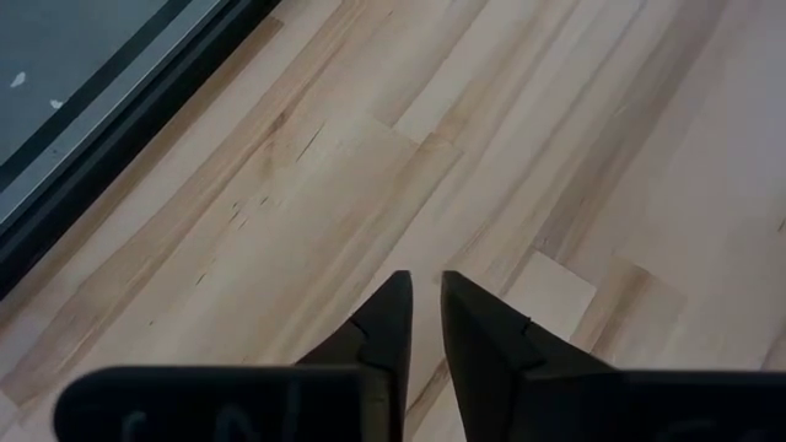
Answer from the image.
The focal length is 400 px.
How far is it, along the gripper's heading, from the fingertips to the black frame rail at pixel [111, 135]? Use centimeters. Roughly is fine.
approx. 16 cm
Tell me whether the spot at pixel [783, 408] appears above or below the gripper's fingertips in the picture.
below
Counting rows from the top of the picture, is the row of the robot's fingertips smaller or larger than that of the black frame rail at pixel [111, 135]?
larger
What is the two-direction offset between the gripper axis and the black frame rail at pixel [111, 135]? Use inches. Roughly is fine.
left: 8 in, up: 1 in
